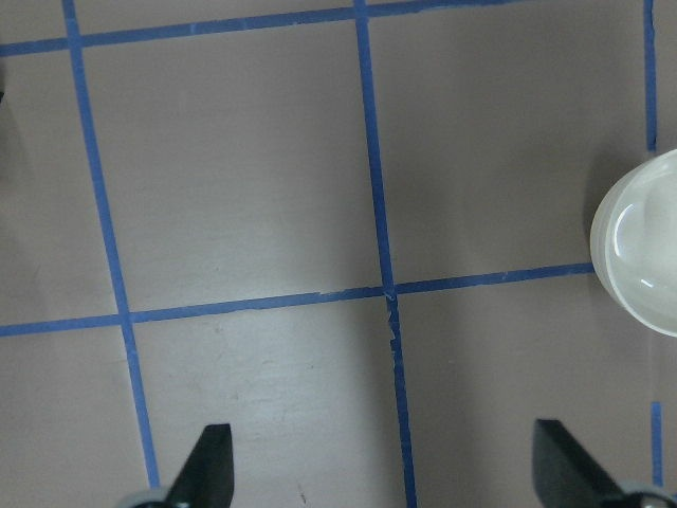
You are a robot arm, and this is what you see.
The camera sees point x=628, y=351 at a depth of 459 mm.
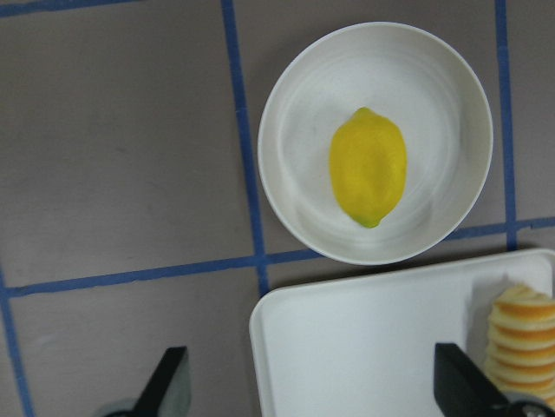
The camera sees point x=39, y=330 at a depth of 374 mm.
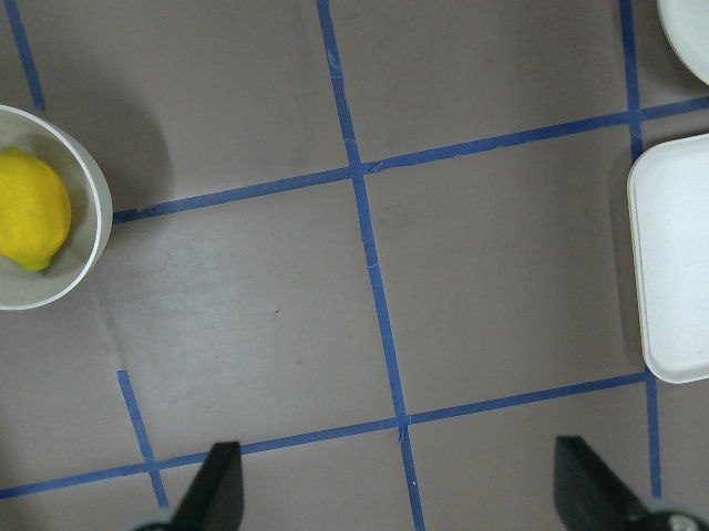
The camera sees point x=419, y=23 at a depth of 412 mm.
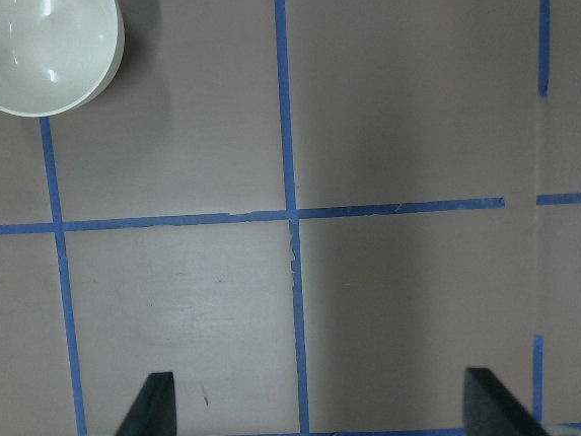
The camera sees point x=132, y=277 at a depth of 485 mm.
